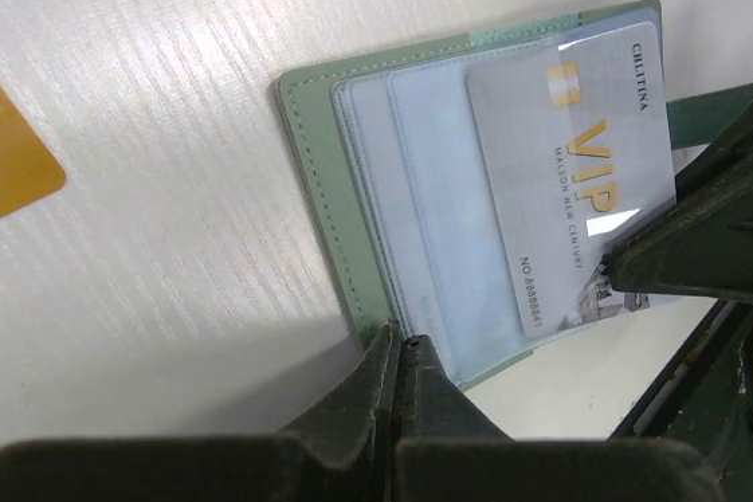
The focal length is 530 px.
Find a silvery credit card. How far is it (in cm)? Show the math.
Pixel: (571, 117)
Edges: (559, 45), (619, 312)
Size in the image = sqrt((619 - 559)^2 + (312 - 45)^2) = 274 px
Physical size: about 8.4 cm
Distance from the camera = focal length * physical size / size in the image = 530 * 8.4 / 274 = 16.2 cm
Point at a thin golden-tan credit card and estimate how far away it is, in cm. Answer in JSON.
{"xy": [31, 173], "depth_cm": 10.0}
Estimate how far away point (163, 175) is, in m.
0.114
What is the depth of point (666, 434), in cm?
26.7
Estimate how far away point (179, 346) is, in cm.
12.0
